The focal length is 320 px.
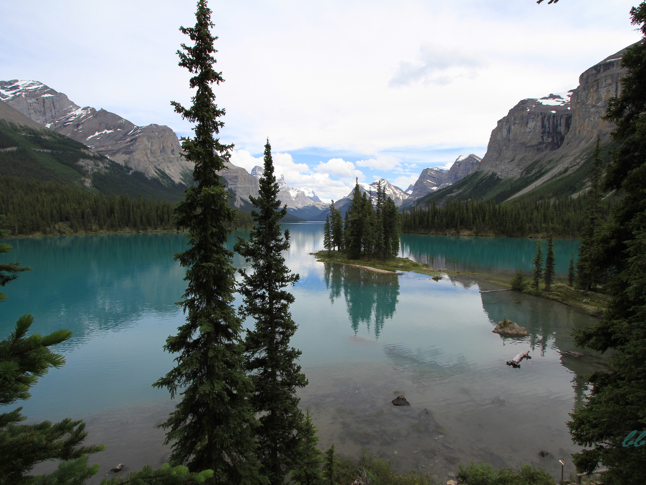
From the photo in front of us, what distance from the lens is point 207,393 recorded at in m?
11.8

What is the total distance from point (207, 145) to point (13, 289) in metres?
64.2

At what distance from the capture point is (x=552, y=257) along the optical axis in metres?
51.7

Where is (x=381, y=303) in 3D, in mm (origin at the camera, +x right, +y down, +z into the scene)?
(8960, 9346, 49256)

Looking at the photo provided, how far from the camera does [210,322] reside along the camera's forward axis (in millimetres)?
11812

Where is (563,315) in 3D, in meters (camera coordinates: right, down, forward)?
(31.16, 9.51, 41.16)

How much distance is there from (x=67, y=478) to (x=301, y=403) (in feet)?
66.2

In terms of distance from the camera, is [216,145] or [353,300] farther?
[353,300]

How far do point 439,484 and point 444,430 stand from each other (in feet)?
16.7

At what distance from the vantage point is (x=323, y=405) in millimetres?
22274

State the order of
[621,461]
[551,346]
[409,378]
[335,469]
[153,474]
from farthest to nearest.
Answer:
[551,346], [409,378], [335,469], [621,461], [153,474]

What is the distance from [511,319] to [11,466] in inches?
1832

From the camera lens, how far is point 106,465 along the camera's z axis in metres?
17.2

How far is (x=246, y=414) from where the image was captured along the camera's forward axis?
1228cm

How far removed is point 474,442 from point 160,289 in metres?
53.6

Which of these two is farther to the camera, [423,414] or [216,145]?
[423,414]

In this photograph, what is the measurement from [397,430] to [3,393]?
19.8 m

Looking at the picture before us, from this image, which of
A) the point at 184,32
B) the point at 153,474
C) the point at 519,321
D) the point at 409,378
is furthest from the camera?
the point at 519,321

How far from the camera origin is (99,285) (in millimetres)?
60037

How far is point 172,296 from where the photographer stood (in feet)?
171

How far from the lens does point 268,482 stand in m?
12.9

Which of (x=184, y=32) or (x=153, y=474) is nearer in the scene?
(x=153, y=474)

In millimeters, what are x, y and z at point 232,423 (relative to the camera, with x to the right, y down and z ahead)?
(-3202, 6430, 11623)
